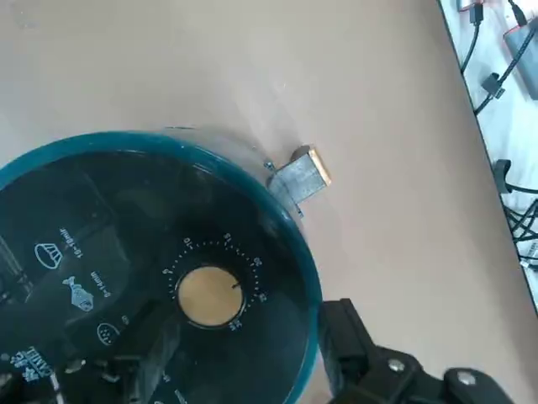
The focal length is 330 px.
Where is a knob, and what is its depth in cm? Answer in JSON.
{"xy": [208, 296], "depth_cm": 15.4}
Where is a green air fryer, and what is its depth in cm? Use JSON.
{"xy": [160, 268], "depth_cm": 17.0}
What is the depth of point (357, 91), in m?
0.415
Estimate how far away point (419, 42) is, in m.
0.408
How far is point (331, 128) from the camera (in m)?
0.422
